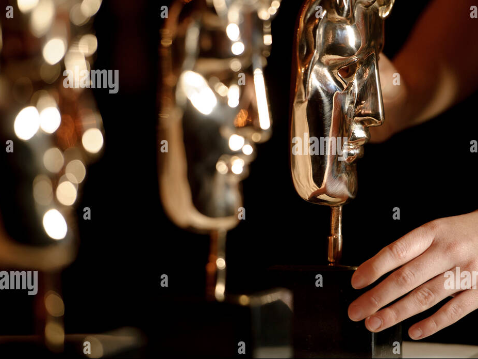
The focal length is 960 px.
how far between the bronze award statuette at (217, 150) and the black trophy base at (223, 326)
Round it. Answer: Roughly 12 cm.
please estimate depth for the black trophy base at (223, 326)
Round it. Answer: Roughly 64 cm.
